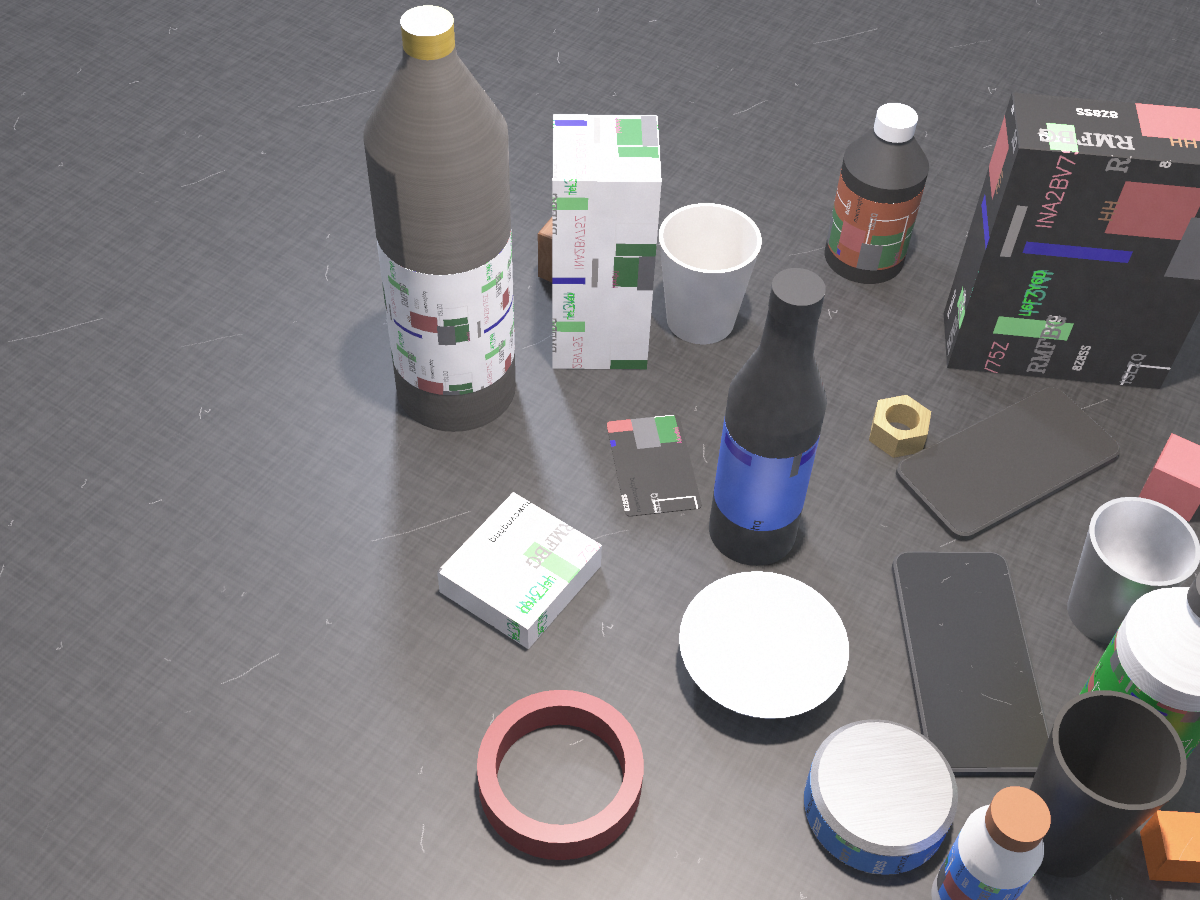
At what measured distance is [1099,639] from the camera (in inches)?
35.48

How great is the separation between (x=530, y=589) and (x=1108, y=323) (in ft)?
1.51

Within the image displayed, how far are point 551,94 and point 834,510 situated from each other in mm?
507

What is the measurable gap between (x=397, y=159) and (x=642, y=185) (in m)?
0.17

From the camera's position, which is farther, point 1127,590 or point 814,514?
point 814,514

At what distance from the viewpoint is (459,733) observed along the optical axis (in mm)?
850

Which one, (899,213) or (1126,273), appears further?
(899,213)

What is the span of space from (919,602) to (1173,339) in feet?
0.95

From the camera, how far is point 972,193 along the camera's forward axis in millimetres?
1182

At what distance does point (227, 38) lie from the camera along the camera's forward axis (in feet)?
4.24

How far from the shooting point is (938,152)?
1.22 m

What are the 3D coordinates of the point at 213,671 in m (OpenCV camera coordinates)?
(-0.243, 0.139, 0.872)

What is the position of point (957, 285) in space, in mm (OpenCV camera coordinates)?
(269, -124, 1045)

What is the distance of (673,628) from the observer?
90.1cm

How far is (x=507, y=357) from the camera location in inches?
38.47

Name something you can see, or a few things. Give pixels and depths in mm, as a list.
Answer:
- box [604, 239]: 941 mm
- nut [902, 415]: 1011 mm

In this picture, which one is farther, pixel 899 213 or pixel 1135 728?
pixel 899 213

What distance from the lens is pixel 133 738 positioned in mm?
842
